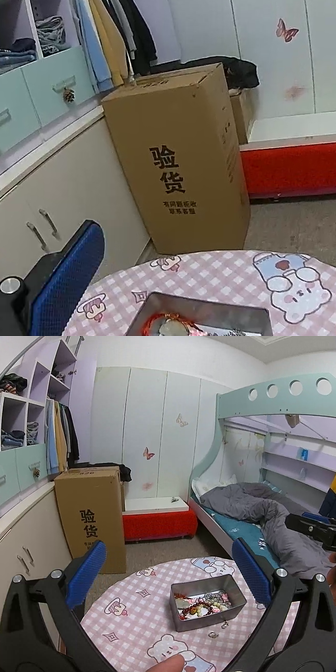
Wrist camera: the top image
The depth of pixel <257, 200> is 162.1 centimeters.
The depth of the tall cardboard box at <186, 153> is 113.0 centimeters.
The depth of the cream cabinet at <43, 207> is 91.2 centimeters.
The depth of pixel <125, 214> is 132.2 centimeters.
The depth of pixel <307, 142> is 132.8 centimeters.
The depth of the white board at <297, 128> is 141.9 centimeters.
